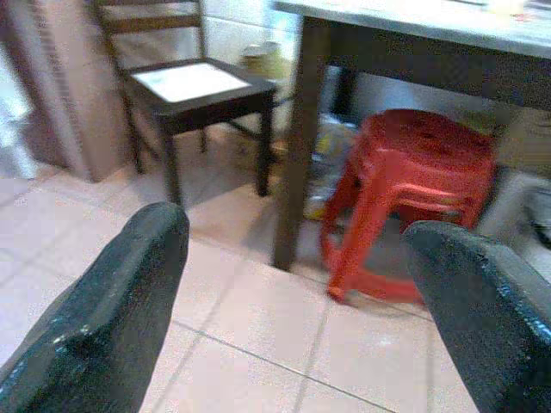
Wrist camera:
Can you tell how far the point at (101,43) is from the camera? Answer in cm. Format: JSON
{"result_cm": 105.8}

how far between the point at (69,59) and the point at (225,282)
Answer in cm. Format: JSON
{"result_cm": 77.0}

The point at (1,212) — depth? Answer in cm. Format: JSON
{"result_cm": 107.3}

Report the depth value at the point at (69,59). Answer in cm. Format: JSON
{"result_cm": 98.6}

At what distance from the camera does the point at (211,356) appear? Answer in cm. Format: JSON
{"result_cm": 83.1}

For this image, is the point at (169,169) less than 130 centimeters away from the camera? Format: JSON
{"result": true}

